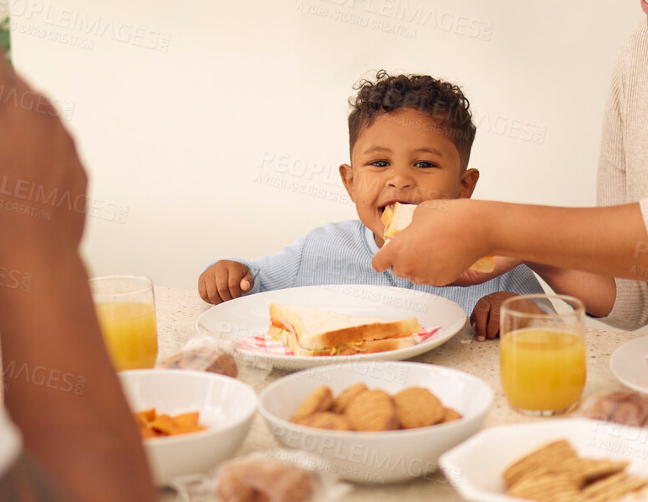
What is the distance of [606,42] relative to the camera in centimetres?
263

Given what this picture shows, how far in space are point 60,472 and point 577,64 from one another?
2.20 meters

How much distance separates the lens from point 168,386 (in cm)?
129

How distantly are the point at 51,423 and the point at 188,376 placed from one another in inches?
23.3

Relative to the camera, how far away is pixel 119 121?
316 centimetres

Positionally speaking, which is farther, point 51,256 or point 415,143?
point 415,143

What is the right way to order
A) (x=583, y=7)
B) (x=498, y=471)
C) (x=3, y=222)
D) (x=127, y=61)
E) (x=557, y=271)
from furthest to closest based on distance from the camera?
1. (x=127, y=61)
2. (x=583, y=7)
3. (x=557, y=271)
4. (x=498, y=471)
5. (x=3, y=222)

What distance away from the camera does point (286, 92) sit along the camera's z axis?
297 centimetres

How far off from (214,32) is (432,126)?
1.03m

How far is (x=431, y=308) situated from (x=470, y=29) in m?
1.20

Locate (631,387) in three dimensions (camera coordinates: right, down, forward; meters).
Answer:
(0.37, 0.16, 1.35)

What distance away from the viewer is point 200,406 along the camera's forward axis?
1281 millimetres

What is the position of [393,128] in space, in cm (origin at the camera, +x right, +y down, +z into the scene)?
(13, -24, 217)

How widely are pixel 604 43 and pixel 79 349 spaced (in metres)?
2.14

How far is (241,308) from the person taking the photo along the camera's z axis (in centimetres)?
178

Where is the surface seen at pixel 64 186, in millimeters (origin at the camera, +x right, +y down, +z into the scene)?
(-179, -44, 767)

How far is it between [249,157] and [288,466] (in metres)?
2.09

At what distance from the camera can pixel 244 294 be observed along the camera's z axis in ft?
6.53

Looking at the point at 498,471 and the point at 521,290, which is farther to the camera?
the point at 521,290

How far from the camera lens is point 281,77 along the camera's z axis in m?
2.97

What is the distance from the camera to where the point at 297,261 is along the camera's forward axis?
7.19 ft

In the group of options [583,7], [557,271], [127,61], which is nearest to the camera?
[557,271]
